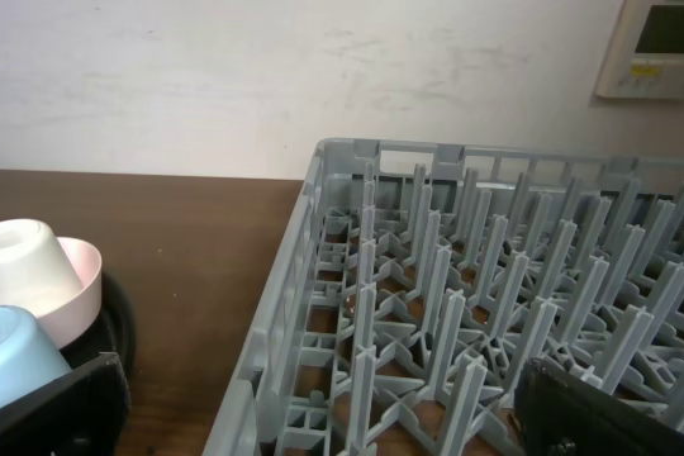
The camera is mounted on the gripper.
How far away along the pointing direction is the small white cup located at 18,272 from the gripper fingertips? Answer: ~6.9 inches
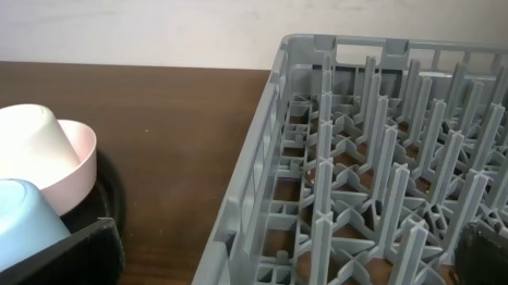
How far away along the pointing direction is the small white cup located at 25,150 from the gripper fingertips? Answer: ~6.9 inches
